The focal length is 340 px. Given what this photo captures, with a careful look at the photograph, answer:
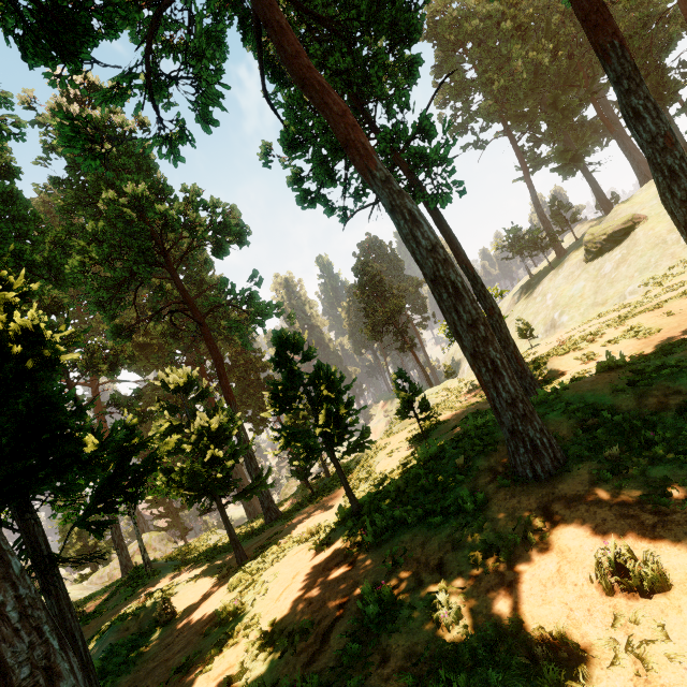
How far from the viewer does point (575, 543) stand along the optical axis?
5188 mm

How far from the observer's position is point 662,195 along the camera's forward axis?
9.02m

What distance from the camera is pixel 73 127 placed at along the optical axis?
7.41 m

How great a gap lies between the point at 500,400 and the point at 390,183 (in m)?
5.15

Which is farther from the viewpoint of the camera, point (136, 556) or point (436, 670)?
point (136, 556)

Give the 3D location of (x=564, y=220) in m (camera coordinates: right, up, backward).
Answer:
(39.13, 21.80, -60.94)

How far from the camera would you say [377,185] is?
7.42 m

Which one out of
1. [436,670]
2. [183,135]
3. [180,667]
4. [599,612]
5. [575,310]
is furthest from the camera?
[575,310]

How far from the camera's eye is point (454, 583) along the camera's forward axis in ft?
19.1

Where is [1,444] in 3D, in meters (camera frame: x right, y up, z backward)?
(-5.61, -1.66, -5.64)

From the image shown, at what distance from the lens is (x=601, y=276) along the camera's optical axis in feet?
122

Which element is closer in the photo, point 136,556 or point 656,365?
point 656,365

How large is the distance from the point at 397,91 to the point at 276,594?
1550 cm

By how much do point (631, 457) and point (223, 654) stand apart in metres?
9.33

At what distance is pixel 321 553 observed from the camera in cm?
988

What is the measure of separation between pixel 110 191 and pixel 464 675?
22.3 metres

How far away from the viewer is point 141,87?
25.7ft

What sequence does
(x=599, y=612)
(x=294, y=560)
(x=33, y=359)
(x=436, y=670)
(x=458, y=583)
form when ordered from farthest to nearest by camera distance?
(x=294, y=560)
(x=33, y=359)
(x=458, y=583)
(x=436, y=670)
(x=599, y=612)

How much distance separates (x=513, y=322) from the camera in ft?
168

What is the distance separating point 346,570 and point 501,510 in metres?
3.90

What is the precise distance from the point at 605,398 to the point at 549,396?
144cm

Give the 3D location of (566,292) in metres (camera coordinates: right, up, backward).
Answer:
(26.55, 6.08, -40.94)

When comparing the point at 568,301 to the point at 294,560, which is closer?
the point at 294,560
